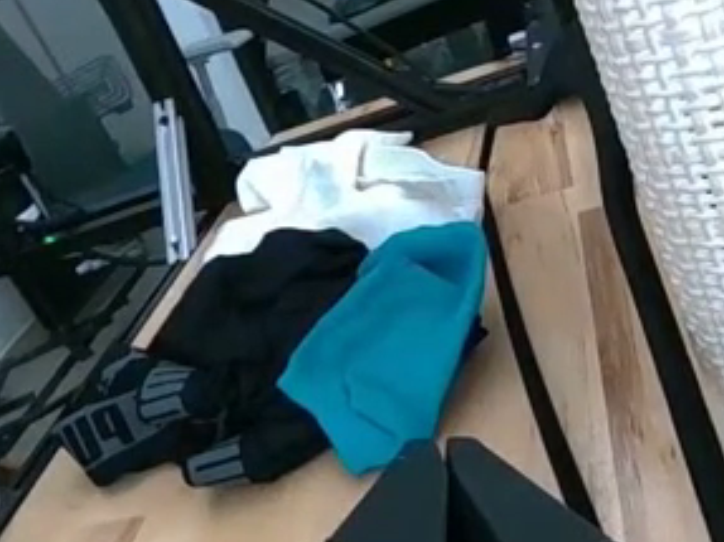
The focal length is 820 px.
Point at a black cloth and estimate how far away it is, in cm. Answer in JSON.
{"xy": [192, 412], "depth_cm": 39.2}
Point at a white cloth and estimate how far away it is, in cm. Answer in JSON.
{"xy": [362, 185], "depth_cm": 54.7}
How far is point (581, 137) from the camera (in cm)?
60.4
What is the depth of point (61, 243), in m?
0.838
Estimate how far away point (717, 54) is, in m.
0.158
